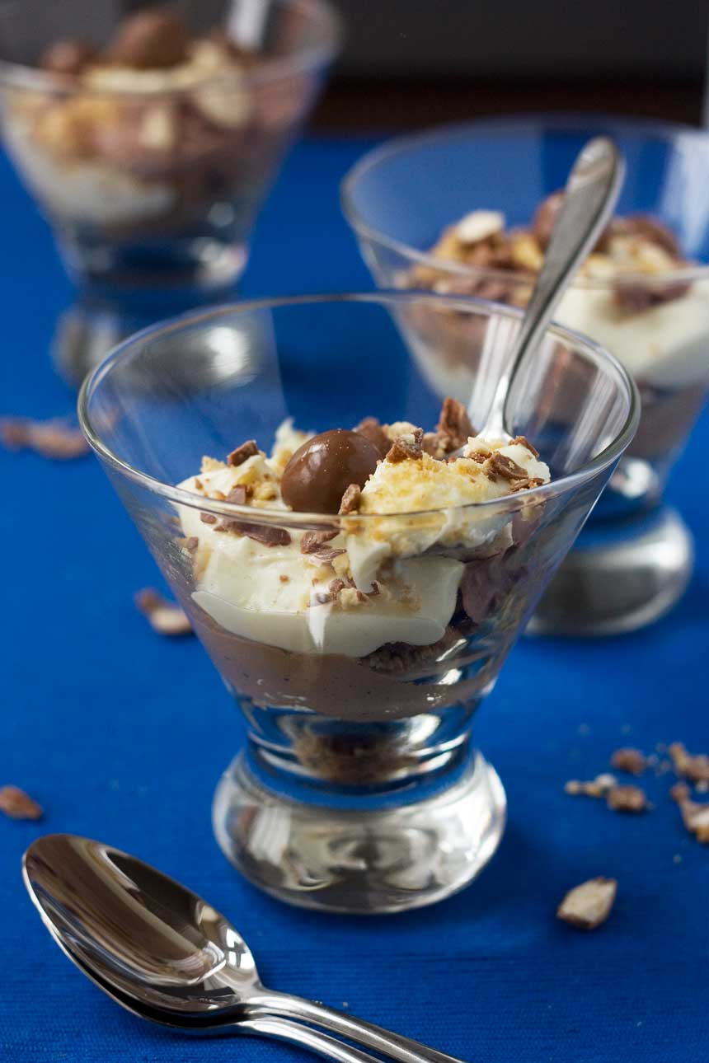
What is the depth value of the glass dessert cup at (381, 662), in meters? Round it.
The glass dessert cup at (381, 662) sits about 0.36 m away.
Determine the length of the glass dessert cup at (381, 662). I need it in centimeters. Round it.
Estimated 12 cm.
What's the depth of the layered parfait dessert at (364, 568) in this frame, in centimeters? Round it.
Somewhere near 35 cm.
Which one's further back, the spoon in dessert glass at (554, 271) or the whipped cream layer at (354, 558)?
I think the spoon in dessert glass.
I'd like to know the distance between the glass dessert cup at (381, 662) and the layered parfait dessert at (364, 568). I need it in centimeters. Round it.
Close to 2 cm.
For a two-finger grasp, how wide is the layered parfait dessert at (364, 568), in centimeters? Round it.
Best guess: 6 cm.
